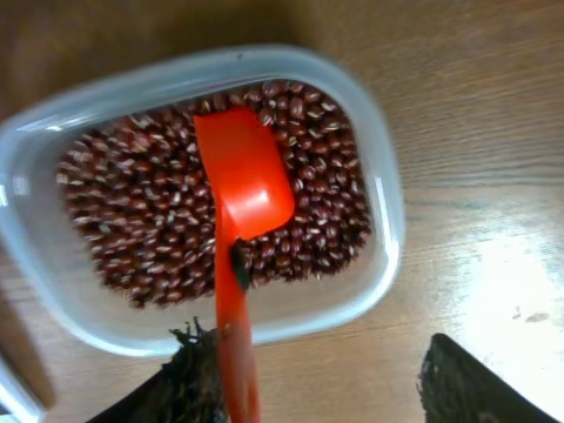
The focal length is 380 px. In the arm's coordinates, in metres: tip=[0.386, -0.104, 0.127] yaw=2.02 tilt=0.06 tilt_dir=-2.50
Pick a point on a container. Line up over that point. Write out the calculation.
Container: pixel (302, 307)
Where the gripper would land: (334, 220)
Error right in the picture ≈ -0.015 m
Error up in the picture ≈ -0.037 m
Picture right, in the arm's axes = (cos(yaw), sin(yaw)) = (cos(2.02), sin(2.02)) = (-0.434, 0.901)
Picture up, in the arm's axes = (-sin(yaw), cos(yaw)) = (-0.901, -0.434)
Move = error right × picture right + error up × picture up = -0.015 × (-0.434, 0.901) + (-0.037) × (-0.901, -0.434) = (0.040, 0.003) m
Target = tip + move = (0.386, -0.104) + (0.040, 0.003) = (0.426, -0.101) m
Length of the move = √(0.040² + 0.003²) = 0.040 m
Lined up already (within 0.02 m)? 0.040 ≥ 0.02, so no
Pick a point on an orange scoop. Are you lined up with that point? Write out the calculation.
Orange scoop: pixel (239, 153)
Where the gripper would land: (334, 220)
Error right in the picture ≈ -0.038 m
Error up in the picture ≈ 0.034 m
Picture right, in the arm's axes = (cos(yaw), sin(yaw)) = (cos(2.02), sin(2.02)) = (-0.434, 0.901)
Picture up, in the arm's axes = (-sin(yaw), cos(yaw)) = (-0.901, -0.434)
Move = error right × picture right + error up × picture up = -0.038 × (-0.434, 0.901) + 0.034 × (-0.901, -0.434) = (-0.014, -0.049) m
Target = tip + move = (0.386, -0.104) + (-0.014, -0.049) = (0.372, -0.153) m
Length of the move = √((-0.014)² + (-0.049)²) = 0.051 m
Lined up (within 0.02 m)? 0.051 ≥ 0.02, so no
